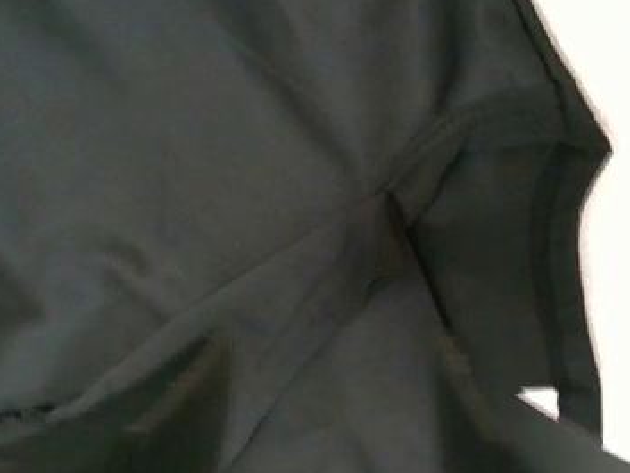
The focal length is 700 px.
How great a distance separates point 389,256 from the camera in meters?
0.216

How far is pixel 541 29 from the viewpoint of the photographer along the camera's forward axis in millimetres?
172

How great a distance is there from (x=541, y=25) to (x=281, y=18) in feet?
0.228

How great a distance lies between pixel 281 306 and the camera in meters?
0.239

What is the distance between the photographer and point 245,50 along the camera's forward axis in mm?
201

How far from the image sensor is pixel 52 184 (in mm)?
246

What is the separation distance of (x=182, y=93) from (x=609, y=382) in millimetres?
158

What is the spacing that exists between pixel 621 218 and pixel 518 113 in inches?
1.59

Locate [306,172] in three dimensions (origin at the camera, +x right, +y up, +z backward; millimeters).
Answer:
(-2, 19, -212)

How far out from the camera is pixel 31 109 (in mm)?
234

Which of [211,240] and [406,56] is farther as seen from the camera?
[211,240]

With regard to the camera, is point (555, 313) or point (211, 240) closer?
point (555, 313)

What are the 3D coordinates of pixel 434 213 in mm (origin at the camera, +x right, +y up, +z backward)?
(35, 7, -205)

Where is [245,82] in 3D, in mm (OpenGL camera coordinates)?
(-20, 44, -205)

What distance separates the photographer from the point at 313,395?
253 mm

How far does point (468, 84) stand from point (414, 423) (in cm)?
12.1

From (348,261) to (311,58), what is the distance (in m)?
0.064

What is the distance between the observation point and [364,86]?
195mm

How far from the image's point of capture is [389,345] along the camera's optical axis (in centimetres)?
23.3

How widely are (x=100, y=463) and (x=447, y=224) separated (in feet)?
0.473

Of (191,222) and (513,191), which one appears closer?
(513,191)
